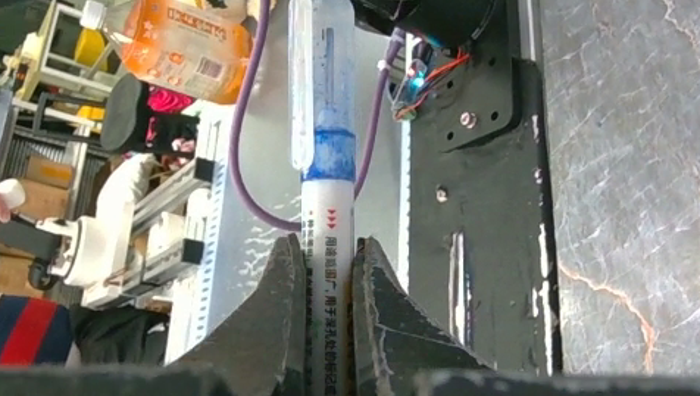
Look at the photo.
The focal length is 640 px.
Please compute the straight-line distance between the spot at 538,147 and the spot at 43,278. (in centimeters) Use a full sentence.
Answer:
The actual distance between the spot at 538,147 and the spot at 43,278 is close to 85.9 cm.
Note to self: check how much farther the spot at 697,264 is from the camera than the spot at 393,283. (in centimeters) Use a full sentence.
Answer:
Subtracting the depth of the spot at 393,283 from that of the spot at 697,264 gives 17.3 cm.
Depth comparison between the spot at 90,167 and the spot at 43,278: which is farther? Use a full sentence.
Answer:
Comparing the spot at 43,278 and the spot at 90,167, the more distant object is the spot at 90,167.
What's the distance to the spot at 538,147 from the camera position? (in centimeters) Use a full sentence.
Answer:
The z-distance from the camera to the spot at 538,147 is 37.9 cm.
Estimate the camera's range to the spot at 413,180. (in centimeters) Use a full sentence.
Answer:
From the look of it, the spot at 413,180 is 46.5 cm from the camera.
What is the Euclidean distance between the spot at 384,44 and the spot at 697,264? (in centimeters) Use a full sentence.
Answer:
The distance from the spot at 384,44 to the spot at 697,264 is 33.2 cm.
From this vantage point, how far off is the spot at 384,44? (in centimeters) Use a full sentence.
Answer:
The distance between the lens and the spot at 384,44 is 54.7 cm.
